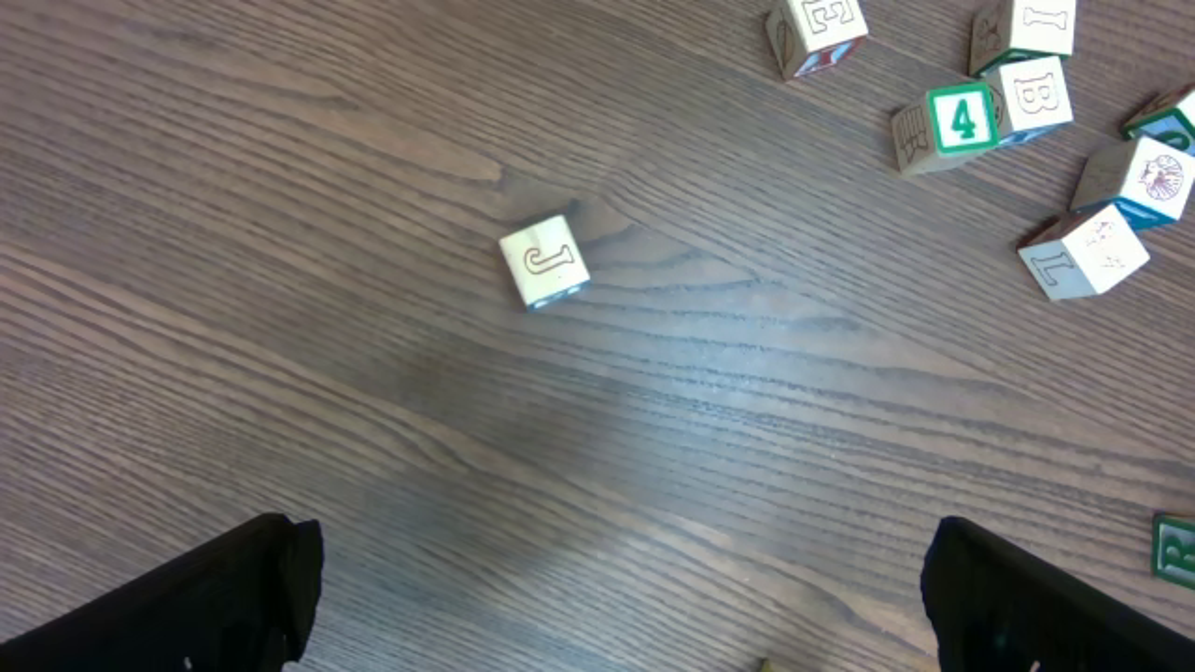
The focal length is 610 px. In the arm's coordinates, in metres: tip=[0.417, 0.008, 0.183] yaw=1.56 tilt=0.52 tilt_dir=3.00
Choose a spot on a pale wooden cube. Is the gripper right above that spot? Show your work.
Pale wooden cube: at (542, 252)
Where the gripper would land: (568, 435)
Offset right in the image: about -0.013 m
Offset up in the image: about 0.079 m
Image right, in the arm's axes = (cos(yaw), sin(yaw)) = (cos(1.56), sin(1.56)) = (0.011, 1.000)
Image up, in the arm's axes = (-sin(yaw), cos(yaw)) = (-1.000, 0.011)
Move = offset right * image right + offset up * image up = -0.013 * (0.011, 1.000) + 0.079 * (-1.000, 0.011) = (-0.079, -0.012) m
Goal = tip + move = (0.417, 0.008) + (-0.079, -0.012) = (0.338, -0.004) m
Distance to move = sqrt((-0.079)^2 + (-0.012)^2) = 0.080 m
Lined up (within 0.02 m)? 0.080 >= 0.02, so no
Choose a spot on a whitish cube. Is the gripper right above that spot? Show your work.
Whitish cube: at (1022, 28)
Where the gripper would land: (568, 435)
Offset right in the image: about 0.202 m
Offset up in the image: about 0.185 m
Image right, in the arm's axes = (cos(yaw), sin(yaw)) = (cos(1.56), sin(1.56)) = (0.011, 1.000)
Image up, in the arm's axes = (-sin(yaw), cos(yaw)) = (-1.000, 0.011)
Move = offset right * image right + offset up * image up = 0.202 * (0.011, 1.000) + 0.185 * (-1.000, 0.011) = (-0.183, 0.204) m
Goal = tip + move = (0.417, 0.008) + (-0.183, 0.204) = (0.234, 0.212) m
Distance to move = sqrt((-0.183)^2 + 0.204^2) = 0.274 m
Lined up (within 0.02 m)? 0.274 >= 0.02, so no
